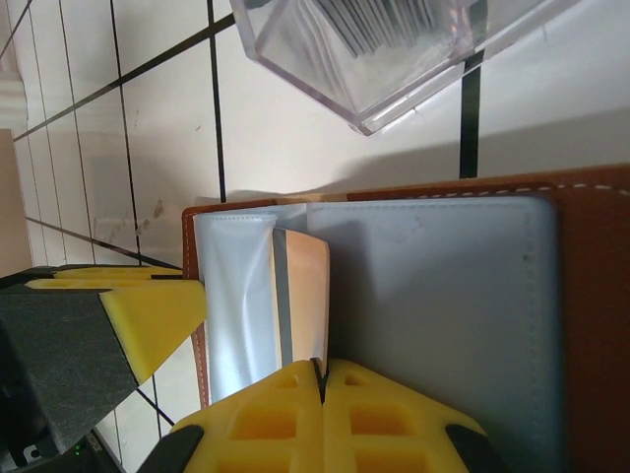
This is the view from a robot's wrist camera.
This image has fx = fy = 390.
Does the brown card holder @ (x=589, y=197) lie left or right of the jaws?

Right.

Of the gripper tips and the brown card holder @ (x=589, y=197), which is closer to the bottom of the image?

The gripper tips.

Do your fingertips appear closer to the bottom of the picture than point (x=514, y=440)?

No.

